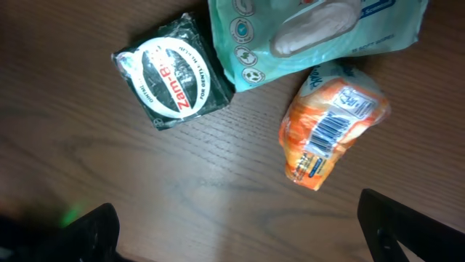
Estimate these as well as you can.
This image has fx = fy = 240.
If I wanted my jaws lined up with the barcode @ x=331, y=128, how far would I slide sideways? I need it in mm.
Right 55 mm
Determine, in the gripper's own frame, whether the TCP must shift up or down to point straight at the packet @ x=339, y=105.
Up
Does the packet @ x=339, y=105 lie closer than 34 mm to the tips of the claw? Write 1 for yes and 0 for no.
0
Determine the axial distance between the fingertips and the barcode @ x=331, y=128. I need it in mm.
~45 mm
